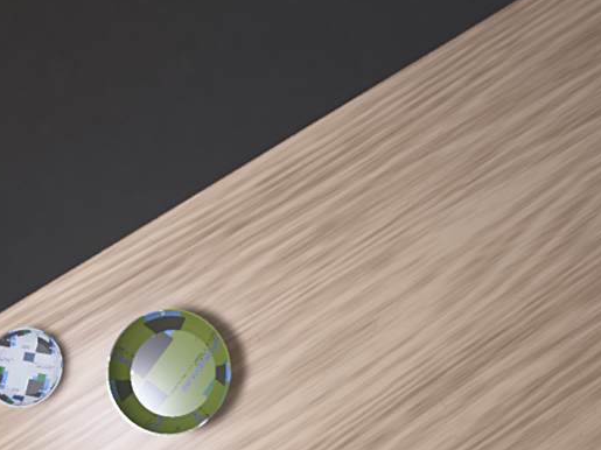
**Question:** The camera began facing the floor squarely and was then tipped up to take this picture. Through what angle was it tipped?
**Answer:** About 14 deg.

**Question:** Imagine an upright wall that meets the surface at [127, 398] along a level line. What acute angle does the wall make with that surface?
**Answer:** About 25 deg.

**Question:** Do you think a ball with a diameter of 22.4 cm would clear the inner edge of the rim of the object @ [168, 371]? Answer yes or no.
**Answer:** No.

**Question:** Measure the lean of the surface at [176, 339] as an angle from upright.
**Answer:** About 90 deg.

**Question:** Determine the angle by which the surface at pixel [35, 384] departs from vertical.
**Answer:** About 90 deg.

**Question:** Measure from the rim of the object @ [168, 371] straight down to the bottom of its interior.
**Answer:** About 5.2 cm.

